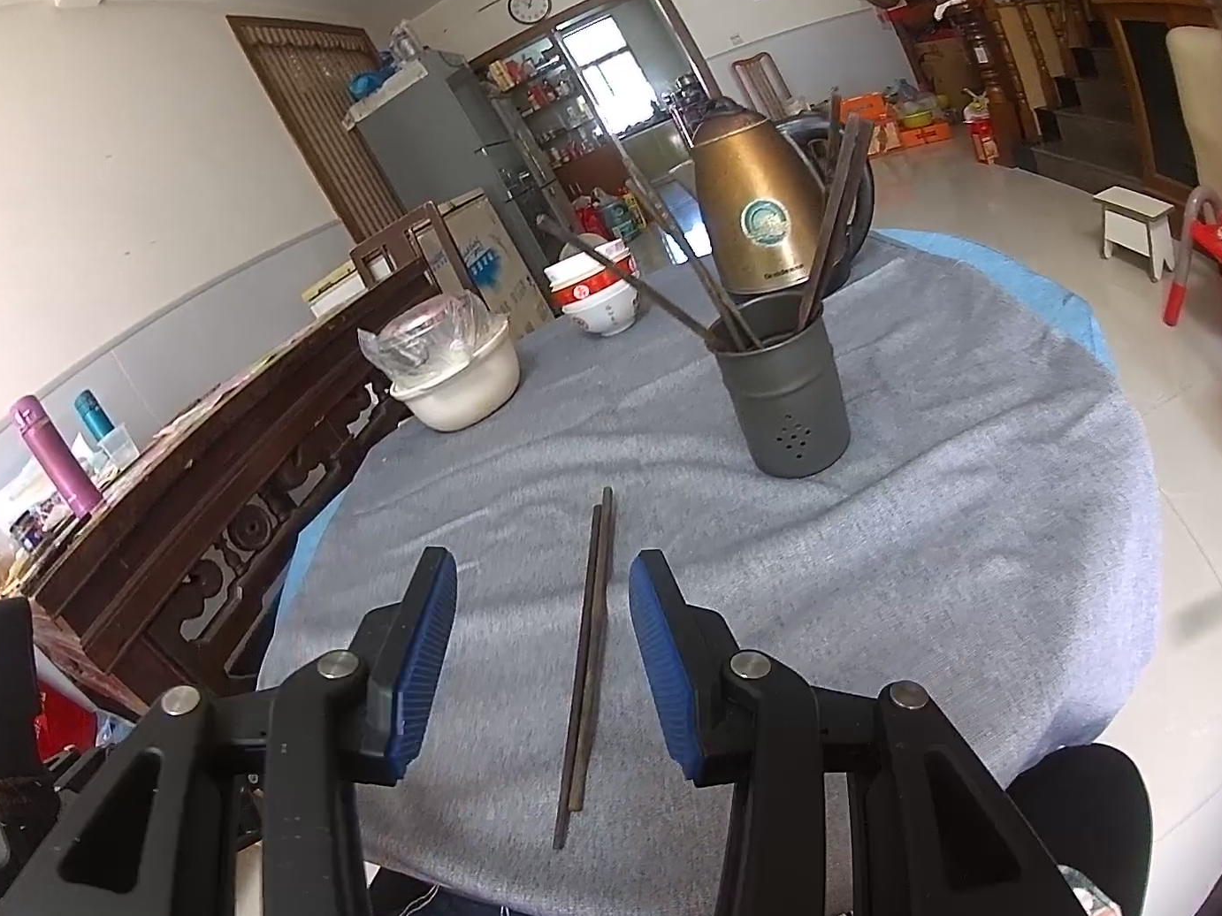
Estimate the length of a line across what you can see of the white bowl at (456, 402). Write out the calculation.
Real size ≈ 15.5 cm
Edges: (415, 415), (517, 354)
Size in the image = √((517 − 415)² + (415 − 354)²) = 119 px
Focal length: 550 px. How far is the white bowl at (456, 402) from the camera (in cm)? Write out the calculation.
Depth = focal length × real size / size in the image = 550 × 15.5 / 119 = 71.6 cm
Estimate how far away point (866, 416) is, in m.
0.342
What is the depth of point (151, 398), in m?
1.418
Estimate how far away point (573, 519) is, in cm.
42.5
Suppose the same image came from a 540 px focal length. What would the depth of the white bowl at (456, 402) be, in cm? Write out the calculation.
Depth = focal length × real size / size in the image = 540 × 15.5 / 119 = 70.3 cm
